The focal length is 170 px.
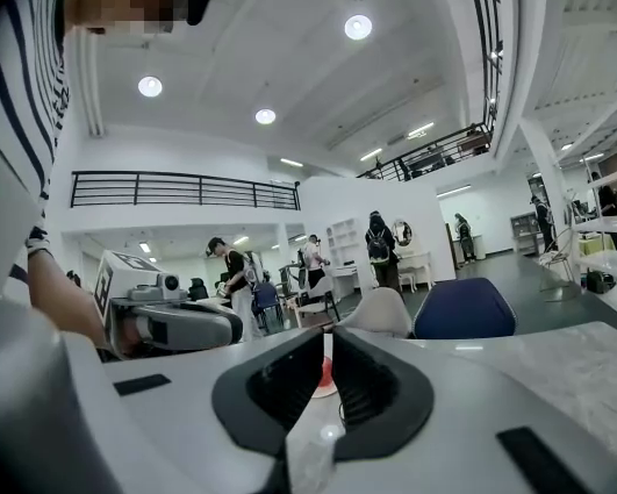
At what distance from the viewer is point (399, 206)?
11.280 feet

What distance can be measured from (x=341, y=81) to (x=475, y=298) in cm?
635.6

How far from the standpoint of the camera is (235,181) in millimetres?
4591

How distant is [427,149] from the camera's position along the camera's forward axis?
4.46 meters

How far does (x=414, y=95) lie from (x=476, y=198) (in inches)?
164.43

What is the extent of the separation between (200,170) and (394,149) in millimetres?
8167

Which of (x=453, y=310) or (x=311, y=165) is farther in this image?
(x=311, y=165)

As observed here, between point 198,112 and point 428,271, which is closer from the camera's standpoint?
point 428,271

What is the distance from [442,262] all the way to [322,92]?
19.440 feet

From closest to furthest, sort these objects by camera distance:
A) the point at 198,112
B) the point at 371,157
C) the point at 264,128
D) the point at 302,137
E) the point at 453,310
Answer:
the point at 453,310
the point at 198,112
the point at 264,128
the point at 302,137
the point at 371,157

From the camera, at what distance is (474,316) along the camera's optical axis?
0.52 meters

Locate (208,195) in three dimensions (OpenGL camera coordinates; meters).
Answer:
(-2.568, 1.274, -4.129)

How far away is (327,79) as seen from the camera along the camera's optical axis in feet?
13.03

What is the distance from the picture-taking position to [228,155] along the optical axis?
4.73 m

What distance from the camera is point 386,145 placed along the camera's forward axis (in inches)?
275.59

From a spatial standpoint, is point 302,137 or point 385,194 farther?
point 302,137

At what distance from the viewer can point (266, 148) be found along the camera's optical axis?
18.222ft

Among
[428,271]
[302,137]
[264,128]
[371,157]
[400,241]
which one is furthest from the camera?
[371,157]

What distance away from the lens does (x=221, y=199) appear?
4356mm

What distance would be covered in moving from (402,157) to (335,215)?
3.00 meters

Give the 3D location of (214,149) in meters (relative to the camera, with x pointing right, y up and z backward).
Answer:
(-2.808, 2.801, -4.469)

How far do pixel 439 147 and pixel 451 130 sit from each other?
434.0 centimetres

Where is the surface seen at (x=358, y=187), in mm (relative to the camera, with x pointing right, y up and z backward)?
(1234, 1490, -4119)
